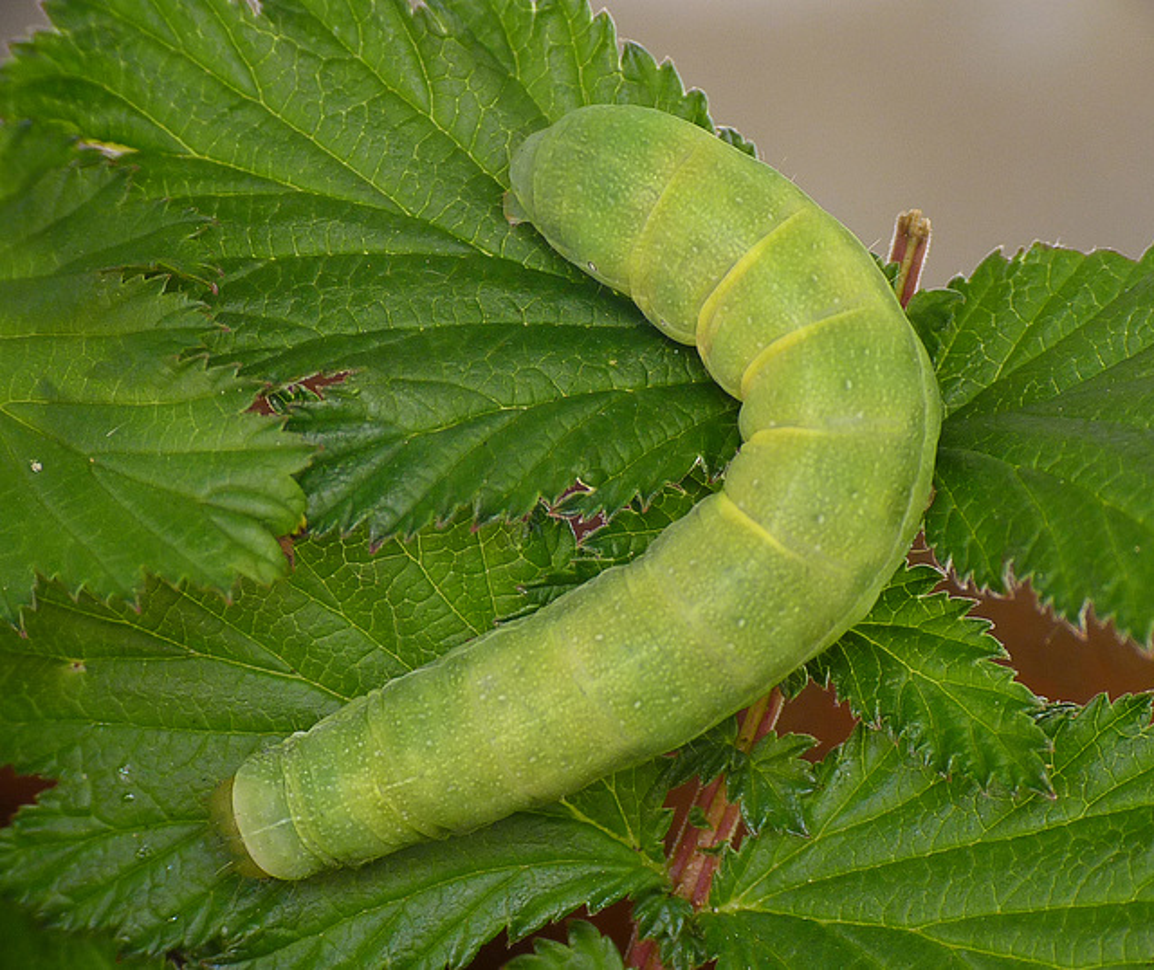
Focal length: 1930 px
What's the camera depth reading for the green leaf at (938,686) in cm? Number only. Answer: 6.6
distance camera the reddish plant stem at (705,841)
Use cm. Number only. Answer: 7.3
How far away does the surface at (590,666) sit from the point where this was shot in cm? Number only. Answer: 6.3
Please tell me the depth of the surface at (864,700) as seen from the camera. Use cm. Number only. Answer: 6.7
